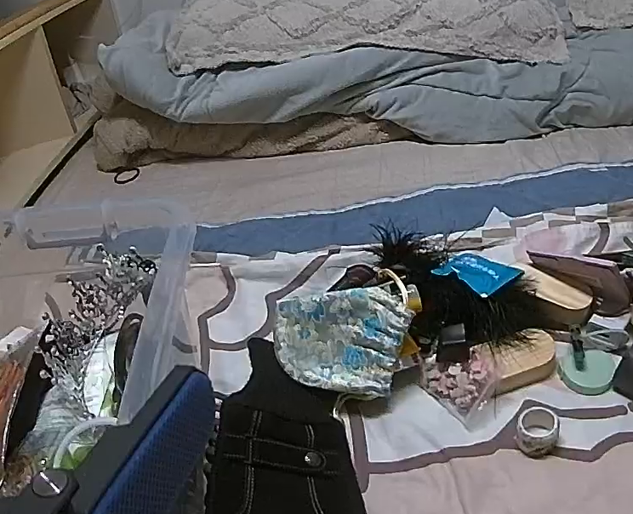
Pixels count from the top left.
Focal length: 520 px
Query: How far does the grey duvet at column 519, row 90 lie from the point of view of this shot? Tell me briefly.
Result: Roughly 76 cm.
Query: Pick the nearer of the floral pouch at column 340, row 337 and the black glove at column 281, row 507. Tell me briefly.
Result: Going with the black glove.
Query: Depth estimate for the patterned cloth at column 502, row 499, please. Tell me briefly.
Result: 37 cm.
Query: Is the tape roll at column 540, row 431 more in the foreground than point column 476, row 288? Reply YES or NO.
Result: YES.
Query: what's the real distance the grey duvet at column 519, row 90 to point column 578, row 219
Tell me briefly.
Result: 29 cm or so.
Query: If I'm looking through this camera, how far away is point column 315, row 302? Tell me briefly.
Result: 47 cm from the camera.
